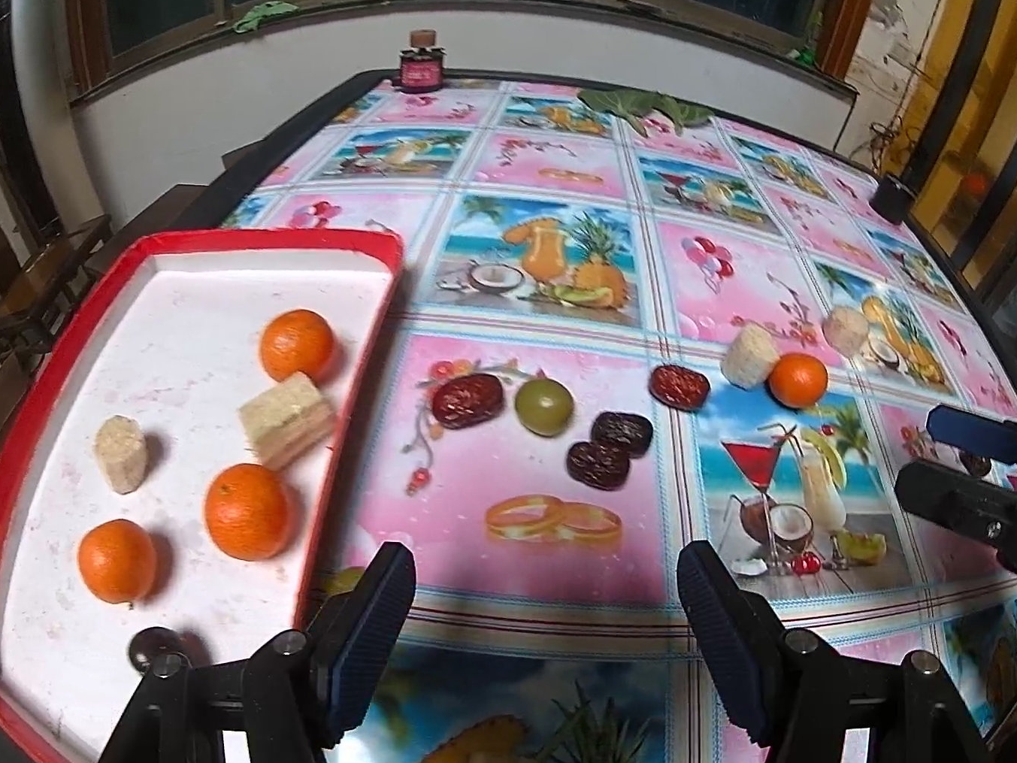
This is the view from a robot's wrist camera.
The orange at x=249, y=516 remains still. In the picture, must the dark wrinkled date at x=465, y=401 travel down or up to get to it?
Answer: down
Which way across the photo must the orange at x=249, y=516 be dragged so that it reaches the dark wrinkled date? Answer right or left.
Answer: right
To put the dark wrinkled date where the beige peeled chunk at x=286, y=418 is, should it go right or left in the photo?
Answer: left
